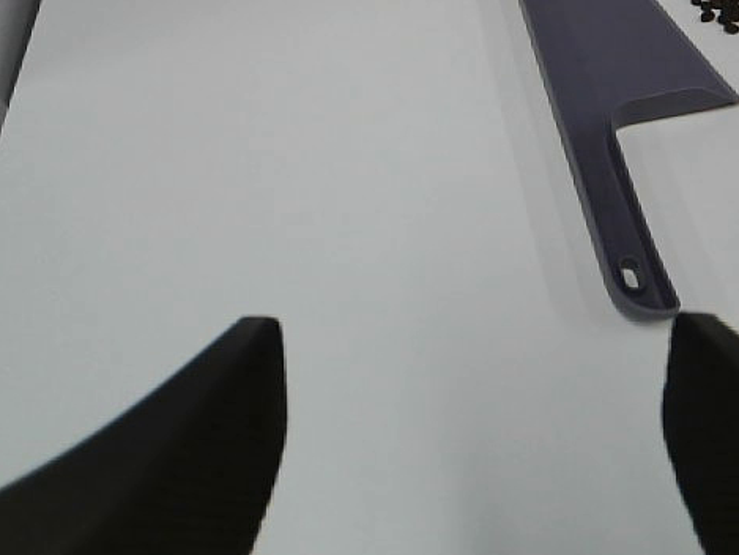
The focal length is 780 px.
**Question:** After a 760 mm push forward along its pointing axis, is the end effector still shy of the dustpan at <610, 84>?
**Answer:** no

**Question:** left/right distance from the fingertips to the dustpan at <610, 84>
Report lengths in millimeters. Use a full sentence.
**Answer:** The left/right gap between the gripper fingers and the dustpan at <610, 84> measures 97 mm right.

